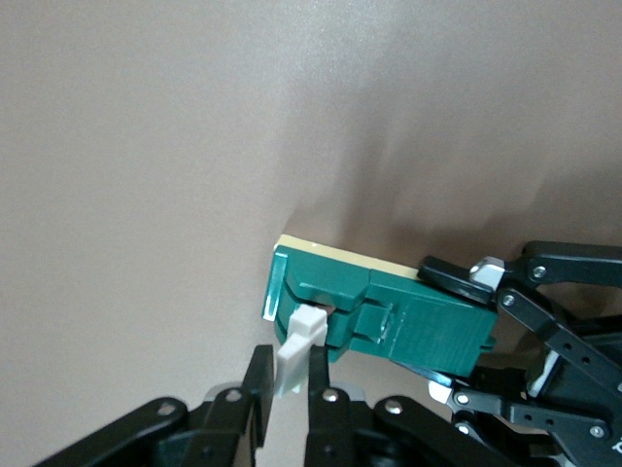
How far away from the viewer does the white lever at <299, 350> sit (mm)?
Around 154 mm.
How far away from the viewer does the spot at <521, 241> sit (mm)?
Around 201 mm.
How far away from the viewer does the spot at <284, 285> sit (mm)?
Around 190 mm.
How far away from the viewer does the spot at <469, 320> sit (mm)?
Around 188 mm.
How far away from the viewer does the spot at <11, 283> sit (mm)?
Around 252 mm.
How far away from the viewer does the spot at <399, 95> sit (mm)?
Around 185 mm.
